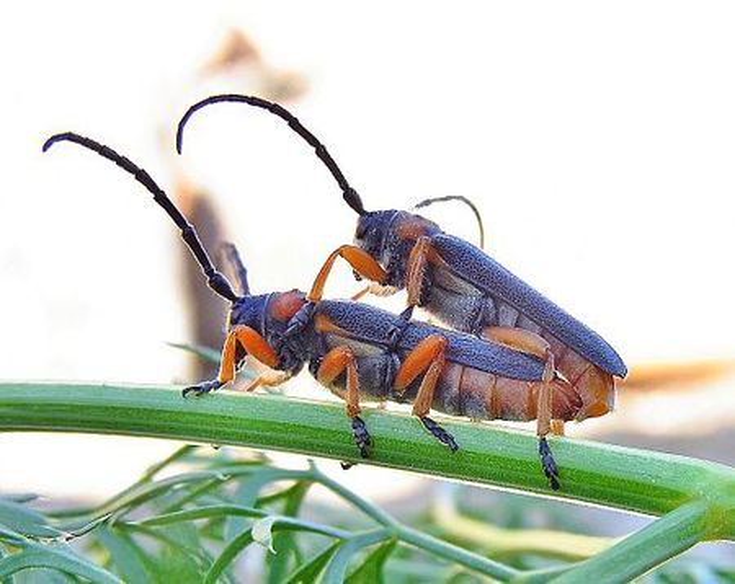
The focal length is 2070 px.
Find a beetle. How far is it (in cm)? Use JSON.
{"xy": [368, 348], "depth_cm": 6.6}
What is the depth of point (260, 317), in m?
0.07
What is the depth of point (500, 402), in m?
0.06
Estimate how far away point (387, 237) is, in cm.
6.9
